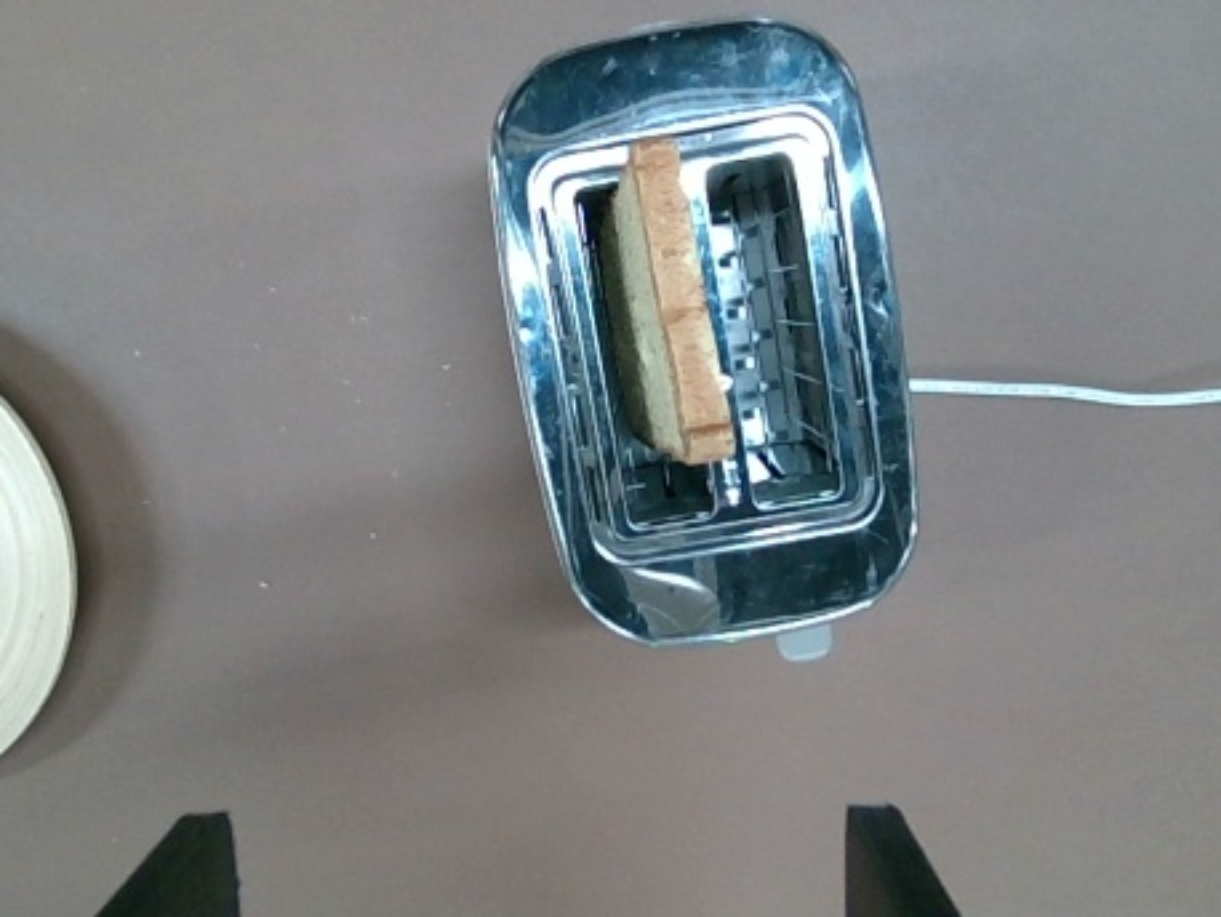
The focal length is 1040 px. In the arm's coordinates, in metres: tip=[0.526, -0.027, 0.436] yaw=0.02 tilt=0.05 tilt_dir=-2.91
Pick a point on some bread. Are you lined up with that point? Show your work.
Bread: pixel (665, 299)
Spot straight below the gripper: (611, 516)
Offset right in the picture ≈ 0.022 m
Offset up in the picture ≈ 0.086 m
Picture right, in the arm's axes = (cos(yaw), sin(yaw)) = (cos(0.02), sin(0.02)) = (1.000, 0.020)
Picture up, in the arm's axes = (-sin(yaw), cos(yaw)) = (-0.020, 1.000)
Move = offset right × picture right + offset up × picture up = 0.022 × (1.000, 0.020) + 0.086 × (-0.020, 1.000) = (0.020, 0.086) m
Target = tip + move = (0.526, -0.027) + (0.020, 0.086) = (0.546, 0.059) m
Length of the move = √(0.020² + 0.086²) = 0.088 m
Lined up (within 0.02 m)? 0.088 ≥ 0.02, so no
